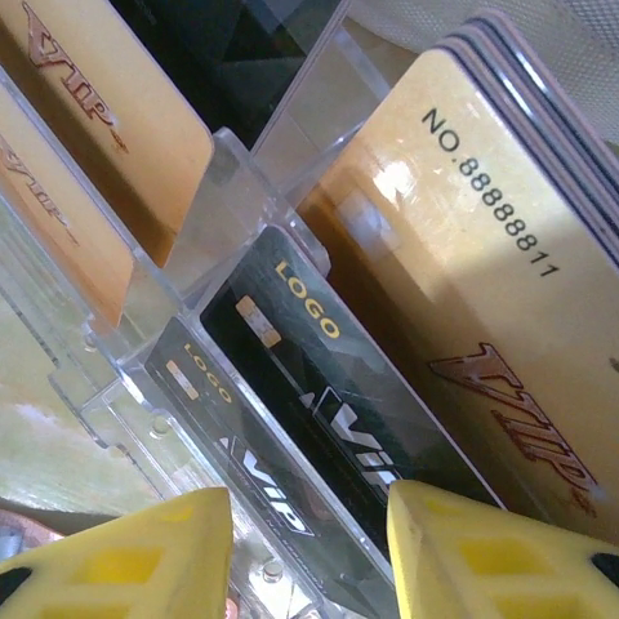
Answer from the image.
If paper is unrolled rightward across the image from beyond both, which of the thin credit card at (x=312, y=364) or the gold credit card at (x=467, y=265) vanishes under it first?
the thin credit card
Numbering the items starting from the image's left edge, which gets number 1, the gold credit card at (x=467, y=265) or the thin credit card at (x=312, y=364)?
the thin credit card
